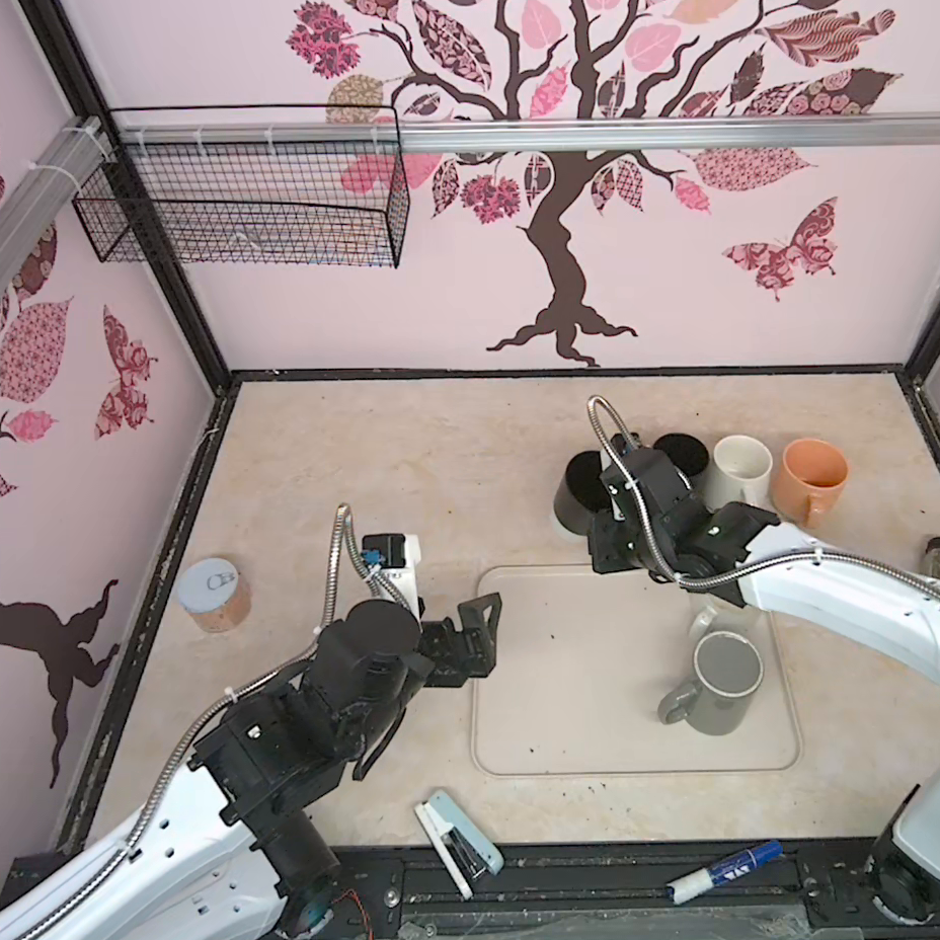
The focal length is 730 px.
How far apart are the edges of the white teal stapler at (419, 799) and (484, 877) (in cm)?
10.1
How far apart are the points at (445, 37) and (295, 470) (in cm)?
63.0
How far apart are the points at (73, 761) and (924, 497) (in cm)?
118.2
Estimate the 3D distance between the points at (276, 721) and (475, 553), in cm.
49.6
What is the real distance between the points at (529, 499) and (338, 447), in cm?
31.2
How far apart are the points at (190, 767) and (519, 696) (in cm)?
44.0
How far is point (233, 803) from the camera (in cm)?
48.7
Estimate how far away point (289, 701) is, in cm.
56.9
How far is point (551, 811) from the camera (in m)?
0.809
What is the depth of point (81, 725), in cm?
89.5
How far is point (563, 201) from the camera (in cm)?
105.7
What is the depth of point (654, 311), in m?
1.215
